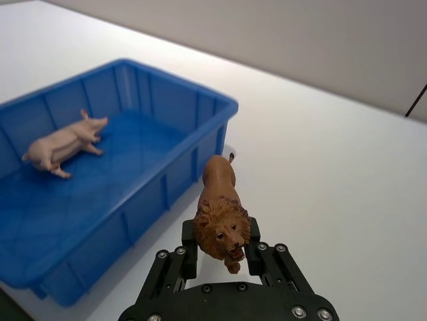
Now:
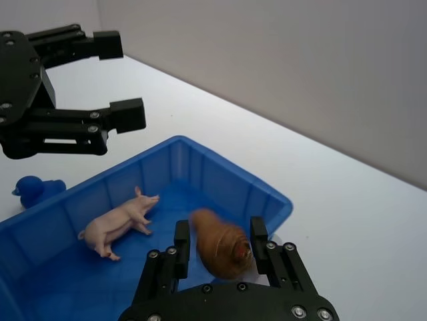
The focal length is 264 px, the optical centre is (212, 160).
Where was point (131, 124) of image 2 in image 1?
moved
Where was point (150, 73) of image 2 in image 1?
[94, 24]
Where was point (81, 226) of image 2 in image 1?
[23, 148]
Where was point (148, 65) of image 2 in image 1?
[92, 17]
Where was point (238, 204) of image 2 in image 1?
[189, 119]
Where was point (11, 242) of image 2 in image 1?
out of view
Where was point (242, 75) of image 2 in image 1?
[190, 14]
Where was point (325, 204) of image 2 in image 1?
[276, 120]
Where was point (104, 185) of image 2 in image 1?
[44, 104]
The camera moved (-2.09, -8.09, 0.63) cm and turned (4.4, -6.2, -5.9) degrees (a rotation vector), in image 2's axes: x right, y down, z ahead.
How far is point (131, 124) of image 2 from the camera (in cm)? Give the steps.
In image 1: it moved, so can't triangulate
Estimated depth ≈ 15.2 cm
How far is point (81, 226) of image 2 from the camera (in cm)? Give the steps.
In image 1: (23, 148)
Lens distortion: small
Without the rotation = (23, 148) rotated by (-4.4, 6.2, 5.9) degrees = (65, 152)
Parallax in y = 152 − 226 = -74 px
Pixels from centre = 152 − 160 = -8 px
Depth = (focal length × move down − pixels from centre × move ahead) ÷ parallax = (264 × (-8.09) − (-8) × 0.63) ÷ (-74) = (-2135.76 − (-5.04)) ÷ (-74) = -2130.72 ÷ (-74) = 28.8 cm
